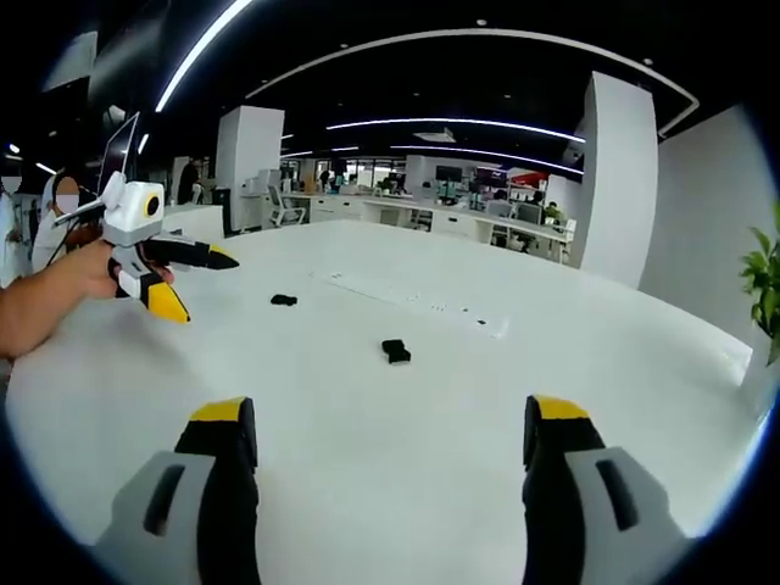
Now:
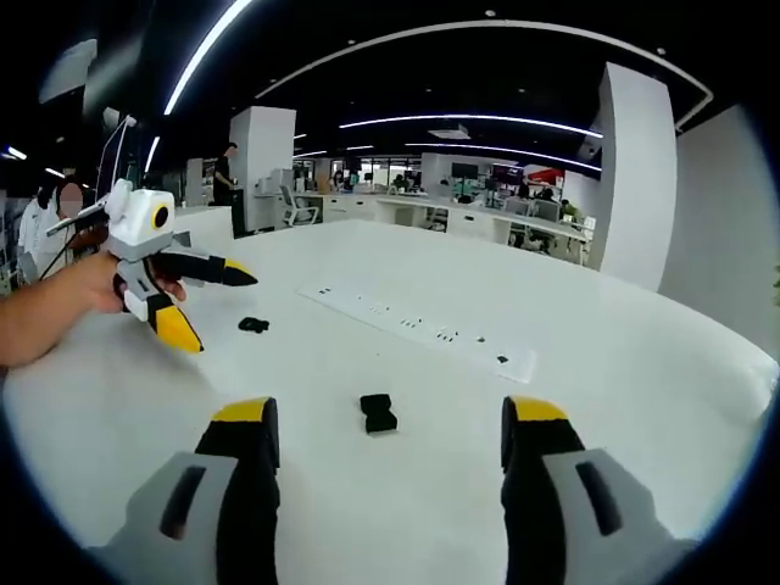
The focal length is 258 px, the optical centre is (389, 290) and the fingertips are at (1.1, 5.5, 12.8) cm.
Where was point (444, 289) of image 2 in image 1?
[435, 277]
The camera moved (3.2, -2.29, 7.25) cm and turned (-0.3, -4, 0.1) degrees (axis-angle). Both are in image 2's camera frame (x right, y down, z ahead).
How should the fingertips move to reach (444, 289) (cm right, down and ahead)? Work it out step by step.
Same point in image 1: (435, 277)
Lens distortion: small
Corrected for the turn = (435, 277) rotated by (0.3, 4, -0.1) degrees = (454, 275)
Parallax in y = 275 - 289 = -14 px
Pixels from centre = 275 - 290 = -15 px
Depth = (focal length * move down - pixels from centre * move ahead) / parallax = (258 * (-2.29) - (-15) * 7.25) / (-14) = (-590.82 - (-108.75)) / (-14) = -482.07 / (-14) = 34.4 cm
Right of the camera = (x - centre x) * depth / focal length = (444 - 389) * 34.4 / 258 = 7.3 cm
Down from the camera = (y - centre y) * depth / focal length = (289 - 290) * 34.4 / 258 = -0.1 cm
From the fingertips = (right, down, depth) - fingertips = (7.3, -0.1, 34.4) - (1.1, 5.5, 12.8) = (6.2, -5.6, 21.6) cm
If I closed now, would that point be between the fingertips? no
